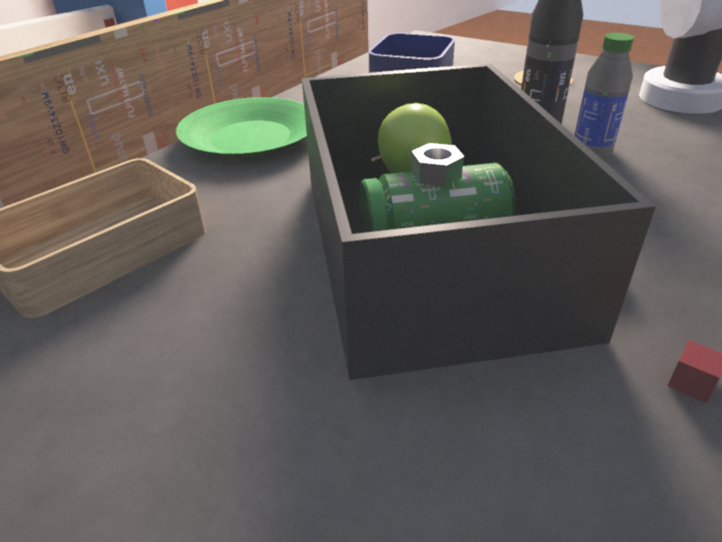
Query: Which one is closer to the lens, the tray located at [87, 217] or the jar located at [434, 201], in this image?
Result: The jar.
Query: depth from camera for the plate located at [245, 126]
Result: Around 76.6 cm.
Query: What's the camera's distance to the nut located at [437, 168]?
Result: Around 46.5 cm.
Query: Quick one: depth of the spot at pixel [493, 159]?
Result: Around 59.8 cm.
